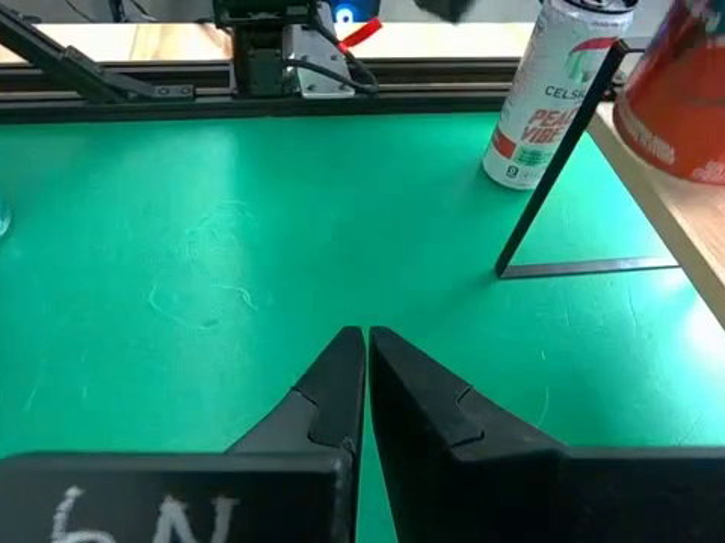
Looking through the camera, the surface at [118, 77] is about 0.422 meters away.
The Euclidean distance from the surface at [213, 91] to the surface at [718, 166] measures 0.401 meters.
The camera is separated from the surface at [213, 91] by 0.453 meters.
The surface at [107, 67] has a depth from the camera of 0.459 meters.
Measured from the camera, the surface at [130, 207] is 0.374 meters away.
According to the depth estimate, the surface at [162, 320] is 0.318 meters from the camera.
